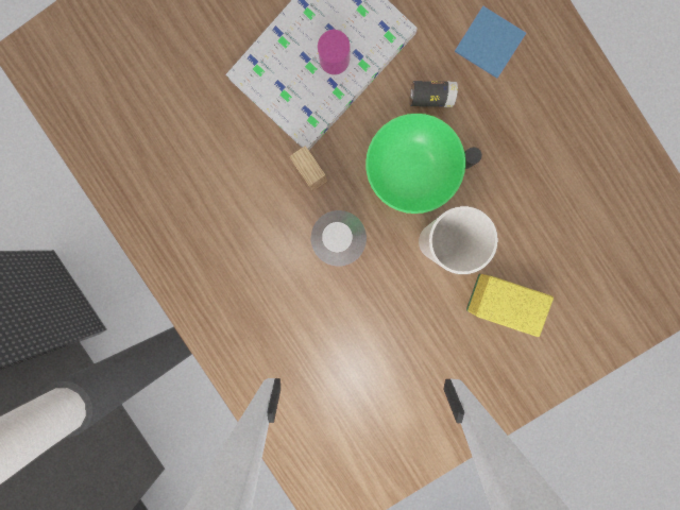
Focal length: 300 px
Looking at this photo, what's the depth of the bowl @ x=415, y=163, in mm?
Around 452 mm
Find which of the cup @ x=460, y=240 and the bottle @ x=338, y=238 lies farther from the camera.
The cup
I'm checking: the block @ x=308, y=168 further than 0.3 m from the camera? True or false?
True
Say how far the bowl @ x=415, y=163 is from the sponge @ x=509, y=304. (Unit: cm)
Around 24.6 cm
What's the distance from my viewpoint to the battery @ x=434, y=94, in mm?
Around 421 mm
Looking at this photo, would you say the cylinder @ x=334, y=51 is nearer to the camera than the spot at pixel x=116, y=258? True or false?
True
